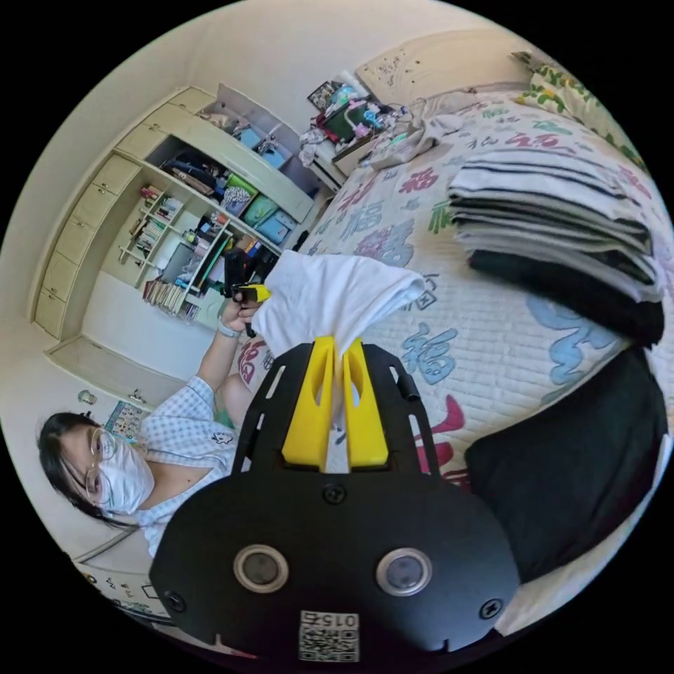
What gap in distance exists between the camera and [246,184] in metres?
1.699

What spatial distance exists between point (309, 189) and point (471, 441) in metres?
3.178

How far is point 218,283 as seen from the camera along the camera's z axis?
213.1cm

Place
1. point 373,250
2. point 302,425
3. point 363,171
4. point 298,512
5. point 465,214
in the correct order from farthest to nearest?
1. point 363,171
2. point 373,250
3. point 465,214
4. point 302,425
5. point 298,512

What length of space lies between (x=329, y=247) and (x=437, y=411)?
1.840 feet

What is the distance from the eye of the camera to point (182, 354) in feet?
7.047

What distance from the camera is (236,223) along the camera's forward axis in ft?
5.914

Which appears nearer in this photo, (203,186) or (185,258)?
(203,186)

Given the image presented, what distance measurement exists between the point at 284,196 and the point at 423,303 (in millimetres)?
2536

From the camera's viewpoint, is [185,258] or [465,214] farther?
[185,258]

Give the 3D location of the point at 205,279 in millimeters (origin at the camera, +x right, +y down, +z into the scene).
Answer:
(-1538, -713, 1941)

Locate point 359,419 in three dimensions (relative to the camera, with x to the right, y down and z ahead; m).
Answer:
(0.008, 0.030, 0.070)

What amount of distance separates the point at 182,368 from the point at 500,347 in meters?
3.067

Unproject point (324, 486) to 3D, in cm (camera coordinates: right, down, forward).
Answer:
(-0.4, 4.0, 4.6)

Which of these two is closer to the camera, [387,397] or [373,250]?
[387,397]

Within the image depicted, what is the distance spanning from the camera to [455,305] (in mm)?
249

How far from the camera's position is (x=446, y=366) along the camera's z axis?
0.230 m

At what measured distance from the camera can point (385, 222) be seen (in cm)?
44.8

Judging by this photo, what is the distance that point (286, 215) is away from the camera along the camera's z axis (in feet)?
7.164

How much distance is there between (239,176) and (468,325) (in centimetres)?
263.9

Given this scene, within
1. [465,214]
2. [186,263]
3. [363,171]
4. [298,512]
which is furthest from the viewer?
[186,263]

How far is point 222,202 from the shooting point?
1.677m

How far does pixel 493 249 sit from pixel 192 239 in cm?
271.9
